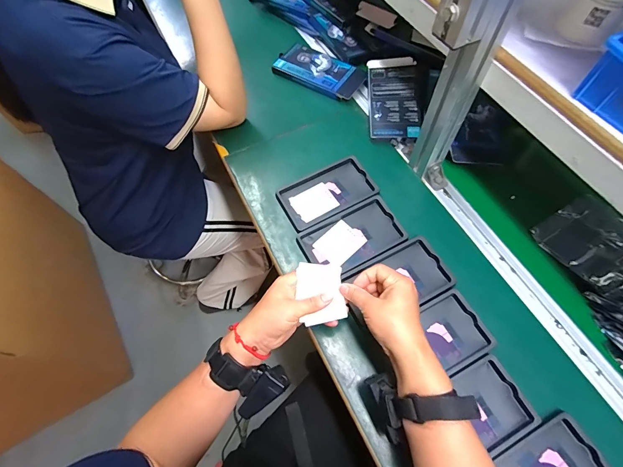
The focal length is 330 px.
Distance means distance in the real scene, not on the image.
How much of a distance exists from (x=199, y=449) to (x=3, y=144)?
6.128 feet

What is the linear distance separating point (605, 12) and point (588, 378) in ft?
1.49

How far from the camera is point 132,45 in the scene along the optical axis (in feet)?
1.51

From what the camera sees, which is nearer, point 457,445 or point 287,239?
point 457,445

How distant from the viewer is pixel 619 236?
519 millimetres

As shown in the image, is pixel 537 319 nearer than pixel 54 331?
Yes

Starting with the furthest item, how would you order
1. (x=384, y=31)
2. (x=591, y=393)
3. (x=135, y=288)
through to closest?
(x=135, y=288) > (x=384, y=31) > (x=591, y=393)

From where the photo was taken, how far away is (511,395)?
0.43 meters

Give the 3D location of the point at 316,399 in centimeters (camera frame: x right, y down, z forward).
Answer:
(0.8, 29.1, 57.0)

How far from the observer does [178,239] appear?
0.81 metres

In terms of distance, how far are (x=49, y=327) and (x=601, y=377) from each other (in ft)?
3.69

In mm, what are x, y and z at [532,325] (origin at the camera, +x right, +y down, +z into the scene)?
(324, 134, 478)

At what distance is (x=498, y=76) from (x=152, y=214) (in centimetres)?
69.7

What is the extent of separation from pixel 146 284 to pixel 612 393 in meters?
1.31

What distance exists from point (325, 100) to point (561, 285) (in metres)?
0.53

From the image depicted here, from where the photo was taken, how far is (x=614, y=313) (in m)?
0.45

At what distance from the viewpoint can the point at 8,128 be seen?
1.53 meters

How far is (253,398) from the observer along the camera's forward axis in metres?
0.39

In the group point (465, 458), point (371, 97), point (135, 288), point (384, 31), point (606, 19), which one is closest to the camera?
point (465, 458)

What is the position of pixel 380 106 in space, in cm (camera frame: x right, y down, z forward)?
(13.2, -24.4, 62.7)

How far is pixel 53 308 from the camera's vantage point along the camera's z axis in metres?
0.83

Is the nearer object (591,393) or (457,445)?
(457,445)

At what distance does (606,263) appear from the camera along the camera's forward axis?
487 mm
